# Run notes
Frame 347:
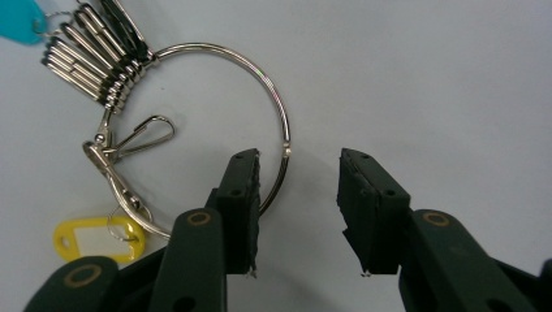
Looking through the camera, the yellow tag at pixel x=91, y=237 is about 13.1 cm away.
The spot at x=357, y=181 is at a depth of 8.3 cm.
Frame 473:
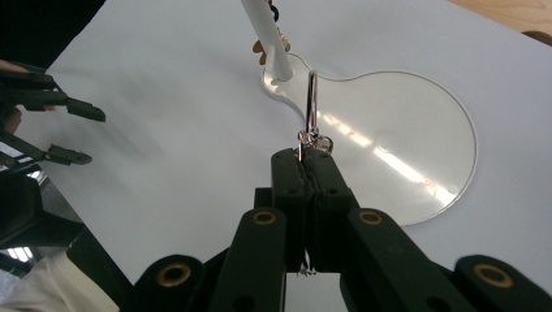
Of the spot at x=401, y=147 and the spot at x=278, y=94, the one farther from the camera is the spot at x=278, y=94.
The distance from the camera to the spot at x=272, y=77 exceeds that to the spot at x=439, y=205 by 7.4 cm.
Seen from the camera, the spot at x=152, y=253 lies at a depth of 35.2 cm.
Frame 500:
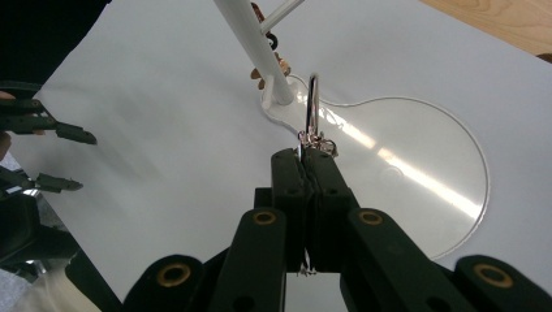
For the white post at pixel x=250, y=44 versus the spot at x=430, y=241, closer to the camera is the white post at pixel x=250, y=44.
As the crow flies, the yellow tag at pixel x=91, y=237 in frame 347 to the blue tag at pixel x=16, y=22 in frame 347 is 10.3 cm.
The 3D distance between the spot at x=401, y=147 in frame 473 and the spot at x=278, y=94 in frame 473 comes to 15.4 cm.
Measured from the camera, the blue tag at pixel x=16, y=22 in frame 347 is 12.7 cm away.
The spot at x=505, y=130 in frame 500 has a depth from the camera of 27.5 cm.
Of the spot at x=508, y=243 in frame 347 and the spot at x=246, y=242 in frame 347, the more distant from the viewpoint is the spot at x=508, y=243 in frame 347.
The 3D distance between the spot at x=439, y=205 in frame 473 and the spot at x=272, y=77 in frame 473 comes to 23.2 cm.
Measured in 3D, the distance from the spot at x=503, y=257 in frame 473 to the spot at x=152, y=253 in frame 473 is 37.8 cm.
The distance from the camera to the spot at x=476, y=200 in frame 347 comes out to 13.1 cm.
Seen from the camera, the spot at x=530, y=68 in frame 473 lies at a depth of 29.1 cm.
